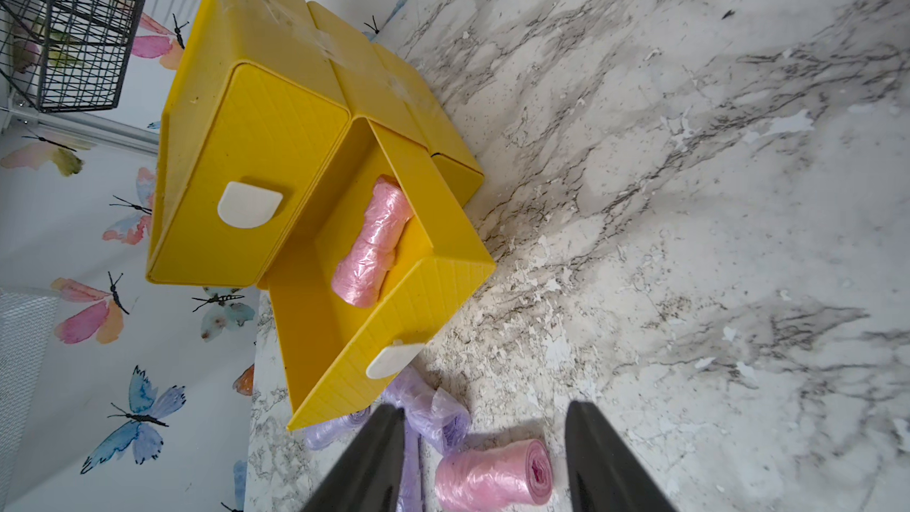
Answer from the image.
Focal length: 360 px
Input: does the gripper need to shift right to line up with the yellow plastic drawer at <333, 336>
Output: no
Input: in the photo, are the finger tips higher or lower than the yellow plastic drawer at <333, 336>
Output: lower
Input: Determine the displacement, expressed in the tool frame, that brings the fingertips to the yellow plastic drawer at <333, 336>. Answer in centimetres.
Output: left by 12.9 centimetres, then down by 14.4 centimetres, then forward by 18.4 centimetres
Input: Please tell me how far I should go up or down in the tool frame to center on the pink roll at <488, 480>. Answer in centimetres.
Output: down by 19.3 centimetres
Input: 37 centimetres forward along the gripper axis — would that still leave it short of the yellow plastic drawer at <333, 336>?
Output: no
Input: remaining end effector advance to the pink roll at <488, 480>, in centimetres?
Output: 9.8 centimetres
